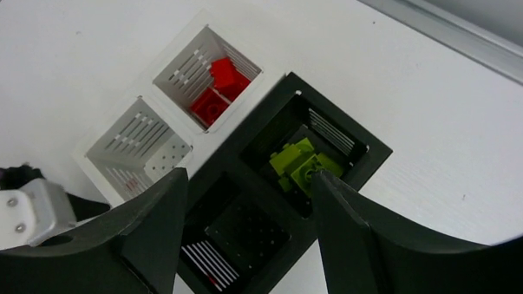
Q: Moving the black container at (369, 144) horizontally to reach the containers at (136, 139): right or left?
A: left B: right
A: A
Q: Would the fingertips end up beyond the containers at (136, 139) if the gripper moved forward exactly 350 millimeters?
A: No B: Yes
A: B
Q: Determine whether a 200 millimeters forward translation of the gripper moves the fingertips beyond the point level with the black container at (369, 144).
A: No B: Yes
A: B
